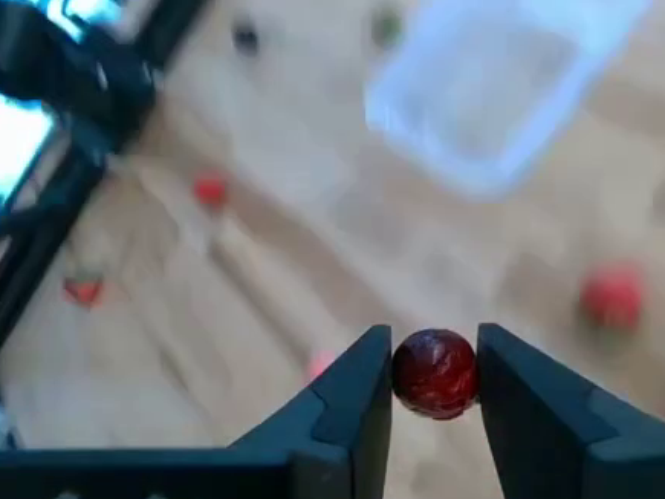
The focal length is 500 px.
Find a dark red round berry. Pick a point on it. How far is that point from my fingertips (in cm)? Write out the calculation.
Where the fingertips would meet: pixel (436, 347), depth ≈ 10.9 cm
Dark red round berry: pixel (433, 366), depth ≈ 9.9 cm
Ahead = object depth - fingertip depth = 9.9 - 10.9 = -1.0 cm
Right of the fingertips ≈ -0.2 cm
Down from the fingertips ≈ 0.2 cm
Distance = sqrt(ahead^2 + right^2 + down^2) = sqrt((-1.0)^2 + (-0.2)^2 + 0.2^2) = 1.0 cm
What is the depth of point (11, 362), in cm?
56.4
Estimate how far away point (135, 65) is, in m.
0.546
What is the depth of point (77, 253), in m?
0.552
